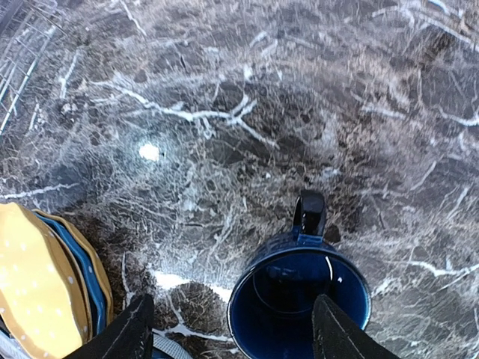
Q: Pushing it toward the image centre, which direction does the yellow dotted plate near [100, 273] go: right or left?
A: right
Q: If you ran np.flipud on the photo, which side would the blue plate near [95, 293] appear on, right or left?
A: left
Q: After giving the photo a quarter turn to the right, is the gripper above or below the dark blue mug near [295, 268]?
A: above
